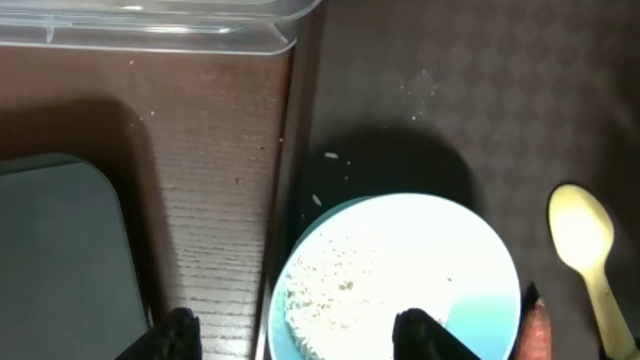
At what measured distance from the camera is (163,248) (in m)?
0.241

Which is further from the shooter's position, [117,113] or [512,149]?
[512,149]

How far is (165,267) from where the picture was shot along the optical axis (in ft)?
0.798

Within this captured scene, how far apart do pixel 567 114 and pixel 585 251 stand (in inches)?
3.19

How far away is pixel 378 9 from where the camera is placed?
0.777 ft

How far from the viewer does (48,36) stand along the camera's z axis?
0.695ft

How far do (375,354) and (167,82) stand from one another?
0.179 meters

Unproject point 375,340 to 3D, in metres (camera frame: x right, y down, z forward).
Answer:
(0.029, 0.086, 0.254)

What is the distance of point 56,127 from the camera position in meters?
0.221

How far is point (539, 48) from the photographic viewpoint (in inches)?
10.10

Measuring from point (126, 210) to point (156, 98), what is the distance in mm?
60

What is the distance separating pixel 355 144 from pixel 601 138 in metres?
0.144

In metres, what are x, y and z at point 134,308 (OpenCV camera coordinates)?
(-0.097, 0.067, 0.241)

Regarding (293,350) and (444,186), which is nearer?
(293,350)

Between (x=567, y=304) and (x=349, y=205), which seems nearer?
(x=349, y=205)

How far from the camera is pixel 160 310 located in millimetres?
247

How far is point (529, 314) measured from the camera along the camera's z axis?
0.921 feet

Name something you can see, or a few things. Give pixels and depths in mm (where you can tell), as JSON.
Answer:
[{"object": "white bowl", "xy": [492, 285], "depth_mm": 240}, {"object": "clear tub", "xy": [120, 23]}]
